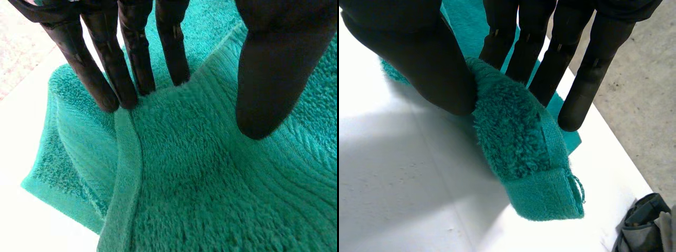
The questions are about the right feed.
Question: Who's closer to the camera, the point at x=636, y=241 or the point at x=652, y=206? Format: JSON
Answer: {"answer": "point at x=636, y=241"}

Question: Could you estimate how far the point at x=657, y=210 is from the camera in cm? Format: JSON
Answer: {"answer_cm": 32.1}

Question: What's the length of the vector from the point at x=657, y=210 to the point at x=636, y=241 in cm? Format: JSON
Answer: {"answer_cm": 10.4}

